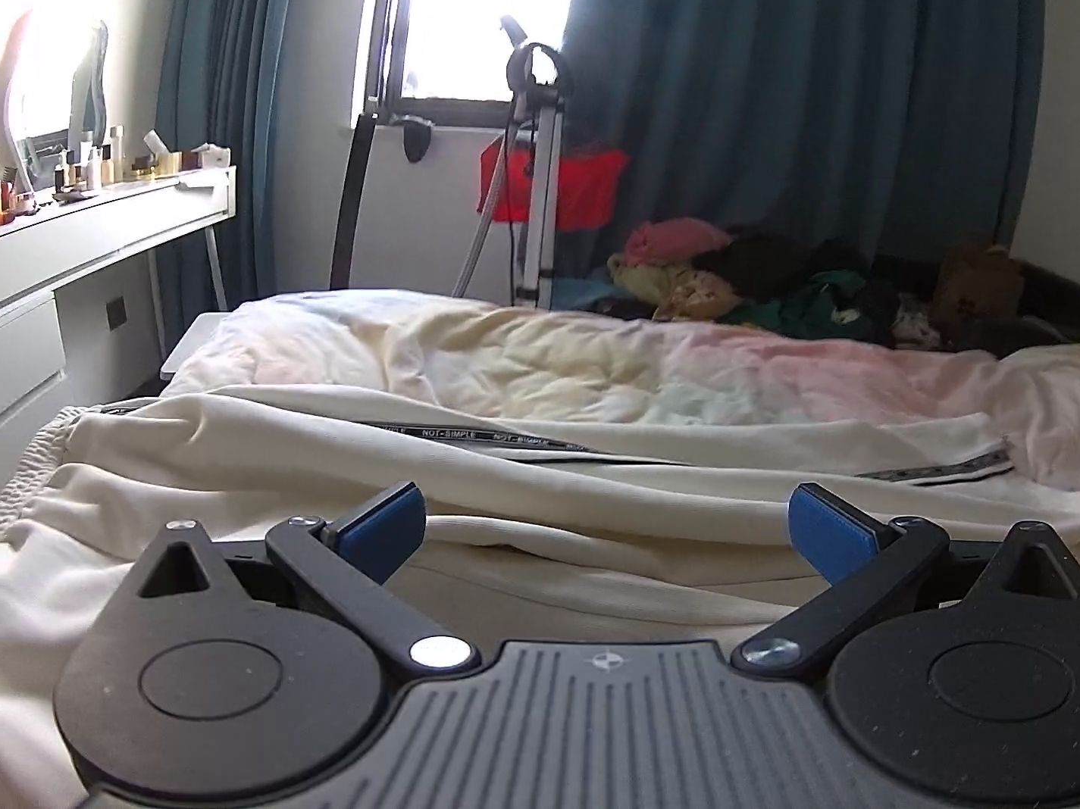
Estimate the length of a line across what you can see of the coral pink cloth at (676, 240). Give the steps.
True span: about 32.8 cm
Edges: (625, 244), (730, 237)
Span in pixels = sqrt((730 - 625)^2 + (244 - 237)^2) = 105 px
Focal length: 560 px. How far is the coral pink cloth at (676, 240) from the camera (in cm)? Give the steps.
Distance from the camera = focal length * true span / span in pixels = 560 * 32.8 / 105 = 174.9 cm
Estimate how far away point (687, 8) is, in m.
1.55
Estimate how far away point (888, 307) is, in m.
1.41
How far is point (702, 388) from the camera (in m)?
0.64
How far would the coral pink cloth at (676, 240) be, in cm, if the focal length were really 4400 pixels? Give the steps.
Distance from the camera = focal length * true span / span in pixels = 4400 * 32.8 / 105 = 1374.5 cm
